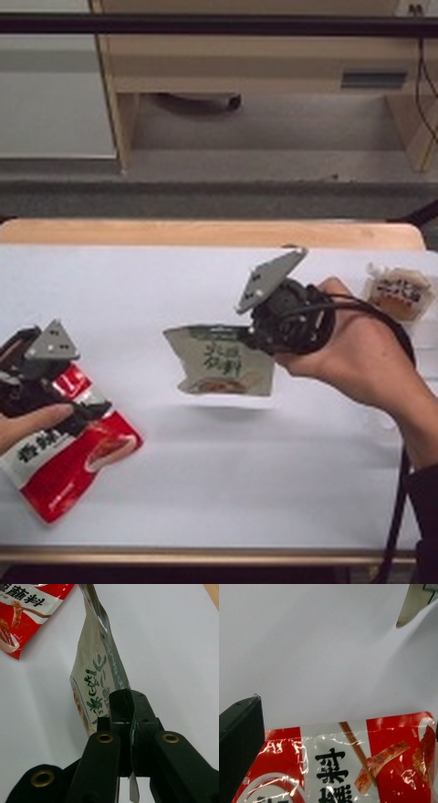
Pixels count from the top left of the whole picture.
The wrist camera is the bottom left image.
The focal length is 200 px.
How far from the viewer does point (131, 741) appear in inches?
3.16

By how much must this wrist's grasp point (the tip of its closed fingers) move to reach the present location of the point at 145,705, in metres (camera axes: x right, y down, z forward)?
(0.008, -0.001, -0.023)

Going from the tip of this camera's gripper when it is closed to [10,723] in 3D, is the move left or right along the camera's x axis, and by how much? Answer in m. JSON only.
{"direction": "left", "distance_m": 0.131}

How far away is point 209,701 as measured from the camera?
31.4cm

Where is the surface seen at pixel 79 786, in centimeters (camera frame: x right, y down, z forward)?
(-0.8, 2.4, 5.0)

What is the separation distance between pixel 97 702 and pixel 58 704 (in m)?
0.125

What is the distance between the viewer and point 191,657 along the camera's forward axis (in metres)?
0.333

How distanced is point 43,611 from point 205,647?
275 millimetres

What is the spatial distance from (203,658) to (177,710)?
0.363 feet

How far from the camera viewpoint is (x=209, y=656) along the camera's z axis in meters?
0.342

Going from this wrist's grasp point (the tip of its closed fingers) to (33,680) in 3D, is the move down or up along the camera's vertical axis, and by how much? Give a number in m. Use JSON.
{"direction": "up", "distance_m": 0.024}

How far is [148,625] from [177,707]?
0.480 feet

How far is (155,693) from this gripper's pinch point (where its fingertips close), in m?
0.197

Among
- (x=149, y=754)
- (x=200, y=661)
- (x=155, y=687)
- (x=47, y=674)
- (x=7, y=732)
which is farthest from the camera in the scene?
(x=200, y=661)

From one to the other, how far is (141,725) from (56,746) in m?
0.196

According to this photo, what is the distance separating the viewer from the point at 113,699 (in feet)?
0.320

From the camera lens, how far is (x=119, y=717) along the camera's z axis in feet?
0.277

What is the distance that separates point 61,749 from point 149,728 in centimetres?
19.5

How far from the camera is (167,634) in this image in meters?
0.338

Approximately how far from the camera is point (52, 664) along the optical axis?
0.916 ft

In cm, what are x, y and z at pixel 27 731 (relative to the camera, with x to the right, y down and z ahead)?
(-10.2, 4.7, 24.6)

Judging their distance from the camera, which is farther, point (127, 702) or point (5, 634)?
point (5, 634)

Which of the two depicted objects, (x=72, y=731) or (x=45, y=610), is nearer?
(x=72, y=731)

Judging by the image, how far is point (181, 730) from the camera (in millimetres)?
289

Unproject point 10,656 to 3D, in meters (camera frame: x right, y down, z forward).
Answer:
(-0.133, -0.050, 0.265)

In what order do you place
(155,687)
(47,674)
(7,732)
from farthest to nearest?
1. (155,687)
2. (47,674)
3. (7,732)

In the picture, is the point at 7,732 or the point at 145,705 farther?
the point at 7,732
